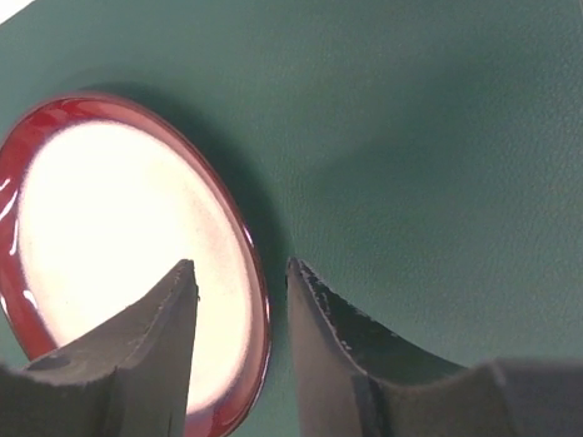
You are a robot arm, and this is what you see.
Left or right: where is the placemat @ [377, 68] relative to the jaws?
Right, I think.
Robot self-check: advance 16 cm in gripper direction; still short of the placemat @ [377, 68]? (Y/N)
N
